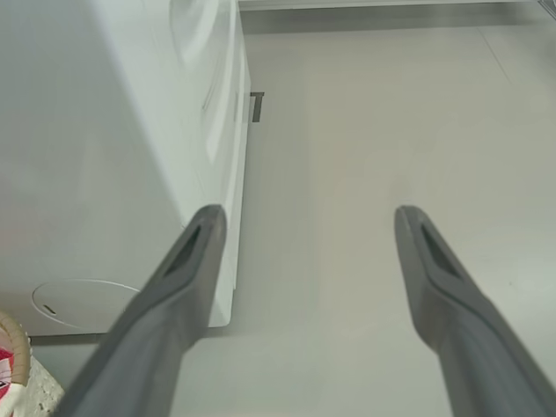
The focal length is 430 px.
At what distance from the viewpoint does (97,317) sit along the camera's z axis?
408mm

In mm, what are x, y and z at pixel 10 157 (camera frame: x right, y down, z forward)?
(-158, -30, 257)

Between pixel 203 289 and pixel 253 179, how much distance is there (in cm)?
53.3

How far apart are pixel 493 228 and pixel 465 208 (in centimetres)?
4.2

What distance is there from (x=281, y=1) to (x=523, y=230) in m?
0.599

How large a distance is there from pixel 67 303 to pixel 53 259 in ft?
0.224

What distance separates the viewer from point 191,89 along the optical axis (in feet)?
1.085

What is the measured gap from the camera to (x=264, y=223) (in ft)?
1.840

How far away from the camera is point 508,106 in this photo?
2.211 ft

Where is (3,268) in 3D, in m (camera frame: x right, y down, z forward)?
(-0.215, 0.047, 0.340)

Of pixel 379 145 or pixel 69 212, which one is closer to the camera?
pixel 69 212

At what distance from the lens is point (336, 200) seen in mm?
576

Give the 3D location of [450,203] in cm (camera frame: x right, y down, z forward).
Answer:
(22.7, -0.7, 55.4)

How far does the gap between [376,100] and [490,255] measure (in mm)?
334

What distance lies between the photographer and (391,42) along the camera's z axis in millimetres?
836

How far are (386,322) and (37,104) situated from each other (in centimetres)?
37.4

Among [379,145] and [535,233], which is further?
[379,145]

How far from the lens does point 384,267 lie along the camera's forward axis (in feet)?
1.635

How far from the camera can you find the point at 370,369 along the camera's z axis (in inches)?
16.57

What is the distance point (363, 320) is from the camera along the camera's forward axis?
1.499 ft

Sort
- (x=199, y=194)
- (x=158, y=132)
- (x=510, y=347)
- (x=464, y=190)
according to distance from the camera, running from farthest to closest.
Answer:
(x=464, y=190), (x=199, y=194), (x=158, y=132), (x=510, y=347)

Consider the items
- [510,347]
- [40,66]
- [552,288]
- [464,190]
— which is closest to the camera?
[510,347]
